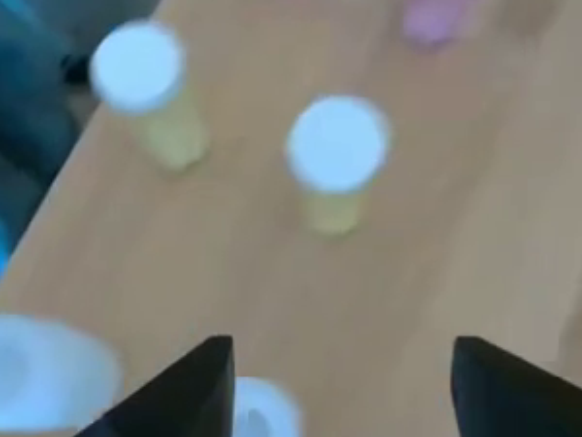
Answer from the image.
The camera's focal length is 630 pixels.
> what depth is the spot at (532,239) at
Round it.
9 inches
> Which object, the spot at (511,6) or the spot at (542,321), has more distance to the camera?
The spot at (511,6)
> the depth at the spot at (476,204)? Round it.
9 inches
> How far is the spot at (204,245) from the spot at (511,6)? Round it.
6 inches
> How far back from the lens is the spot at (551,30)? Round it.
10 inches
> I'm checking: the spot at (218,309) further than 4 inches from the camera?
Yes
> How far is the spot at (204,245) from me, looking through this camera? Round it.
9 inches
